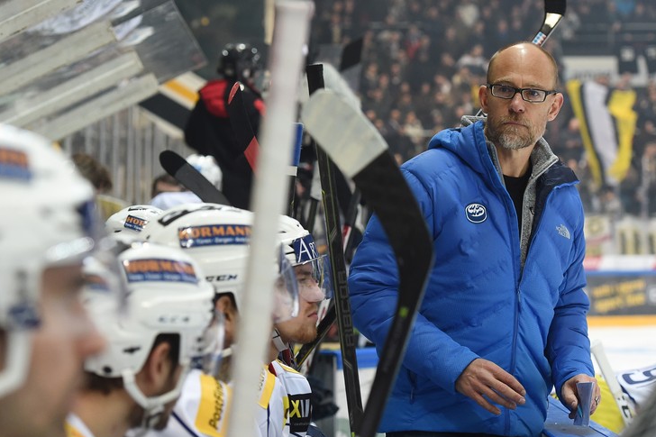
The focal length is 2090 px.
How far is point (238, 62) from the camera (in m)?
9.422
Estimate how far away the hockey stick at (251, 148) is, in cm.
494.5
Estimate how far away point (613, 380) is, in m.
5.738
